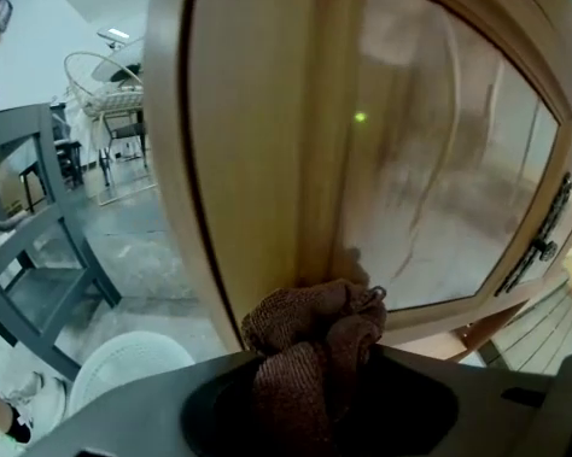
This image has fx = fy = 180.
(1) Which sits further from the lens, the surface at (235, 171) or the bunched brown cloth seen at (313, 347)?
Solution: surface at (235, 171)
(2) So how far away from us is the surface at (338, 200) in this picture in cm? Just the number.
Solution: 8.9
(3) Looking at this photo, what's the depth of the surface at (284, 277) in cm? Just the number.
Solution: 10.1
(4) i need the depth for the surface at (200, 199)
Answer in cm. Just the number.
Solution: 8.8
